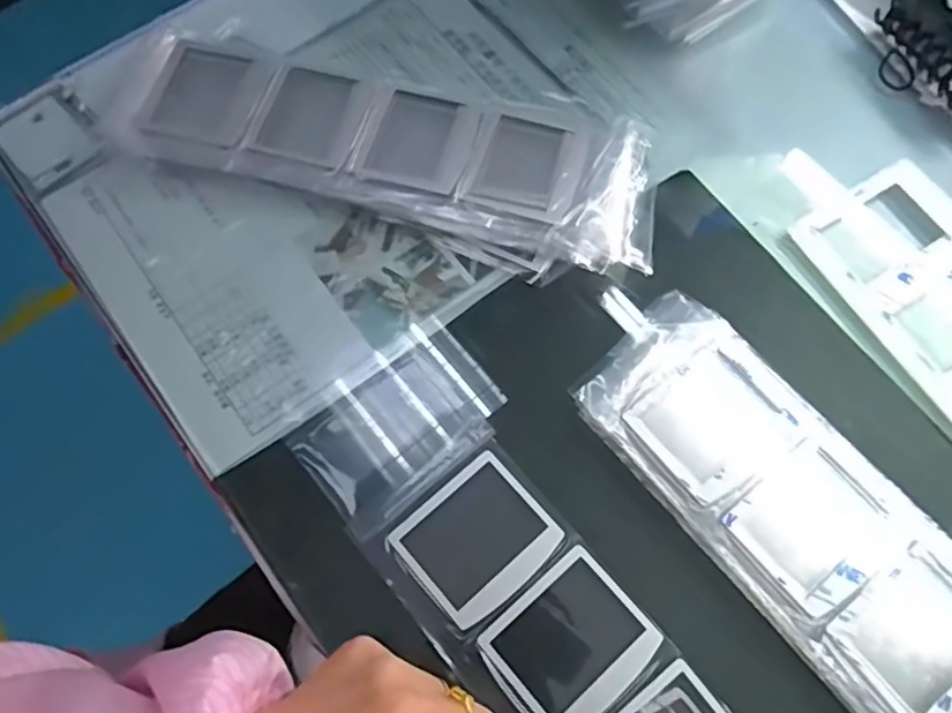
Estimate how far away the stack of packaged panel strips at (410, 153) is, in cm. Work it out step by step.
Edge pixels: (111, 110), (652, 224)
Actual size ~ 32.6 cm
Size in the image = sqrt((652 - 111)**2 + (224 - 110)**2) = 553 px
Focal length ~ 650 px
Distance from the camera = focal length * actual size / size in the image = 650 * 32.6 / 553 = 38.3 cm
